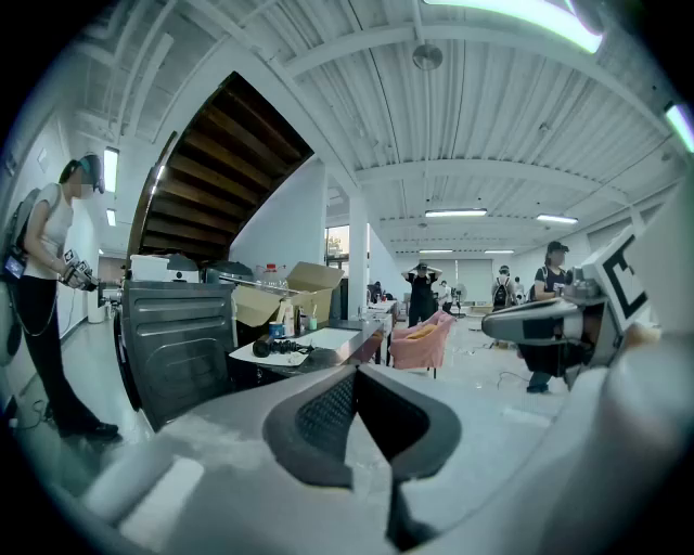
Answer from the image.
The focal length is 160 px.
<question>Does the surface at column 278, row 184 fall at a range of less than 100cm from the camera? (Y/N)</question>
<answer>N</answer>
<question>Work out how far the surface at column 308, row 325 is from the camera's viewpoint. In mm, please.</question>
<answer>approx. 1074mm</answer>
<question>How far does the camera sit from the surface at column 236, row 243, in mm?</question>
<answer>approx. 2180mm</answer>
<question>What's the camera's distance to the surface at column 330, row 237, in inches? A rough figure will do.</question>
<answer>approx. 176in</answer>
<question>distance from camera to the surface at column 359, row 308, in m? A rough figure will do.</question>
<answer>approx. 2.04m</answer>
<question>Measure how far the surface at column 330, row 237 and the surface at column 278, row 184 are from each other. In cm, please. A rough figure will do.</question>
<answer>approx. 271cm</answer>
